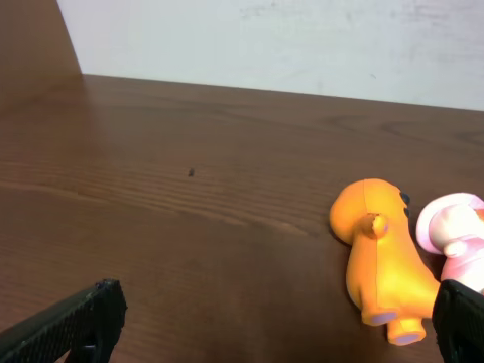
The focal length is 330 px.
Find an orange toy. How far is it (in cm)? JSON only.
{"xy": [393, 285], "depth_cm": 22.3}
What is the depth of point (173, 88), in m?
0.620
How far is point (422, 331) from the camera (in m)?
0.229
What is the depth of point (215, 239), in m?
0.320
